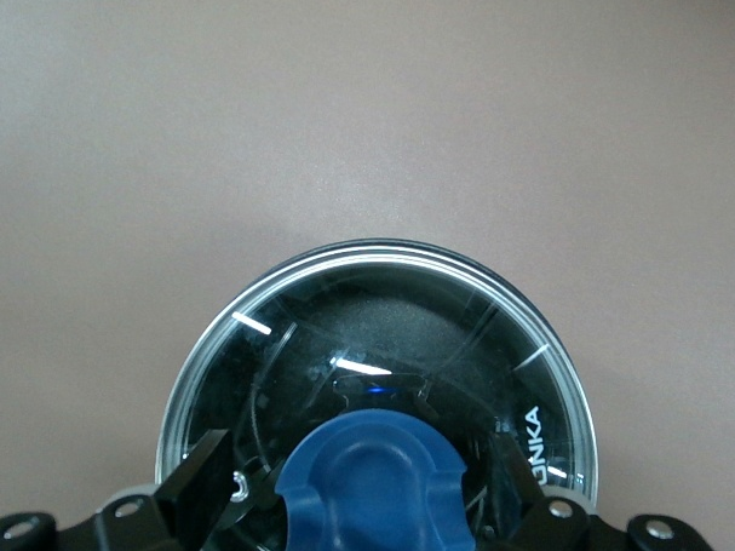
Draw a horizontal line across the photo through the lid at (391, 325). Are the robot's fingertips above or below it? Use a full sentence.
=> In the photo, the robot's fingertips are below the lid at (391, 325).
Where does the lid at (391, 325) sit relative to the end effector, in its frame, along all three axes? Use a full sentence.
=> In the end effector's own frame, reaching the lid at (391, 325) takes a move of 0.010 m right, 0.035 m up and 0.034 m forward.
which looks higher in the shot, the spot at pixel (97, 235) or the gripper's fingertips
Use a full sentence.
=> In the shot, the spot at pixel (97, 235) appears higher than the gripper's fingertips.
